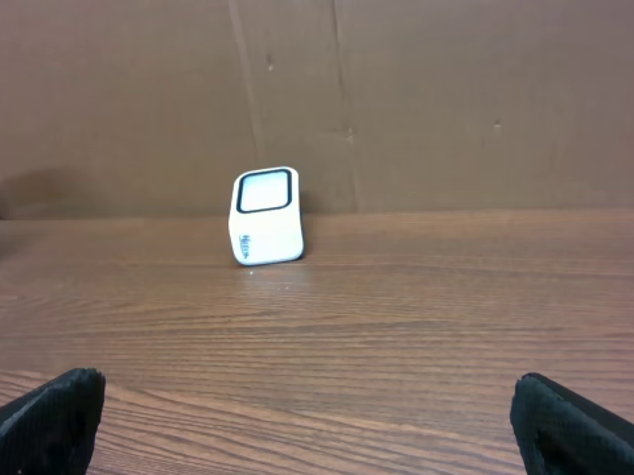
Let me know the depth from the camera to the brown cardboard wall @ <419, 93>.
0.549 m
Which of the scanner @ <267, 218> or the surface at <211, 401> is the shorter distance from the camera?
the surface at <211, 401>
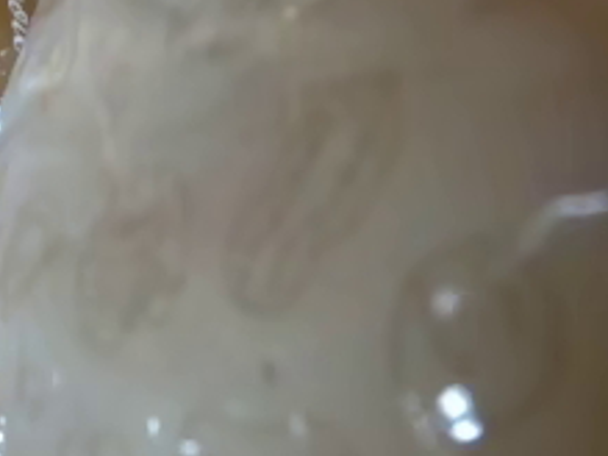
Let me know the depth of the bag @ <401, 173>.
0.056 m
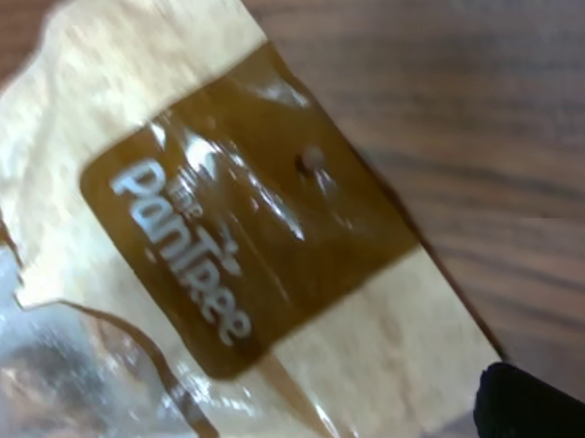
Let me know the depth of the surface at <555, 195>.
0.133 m
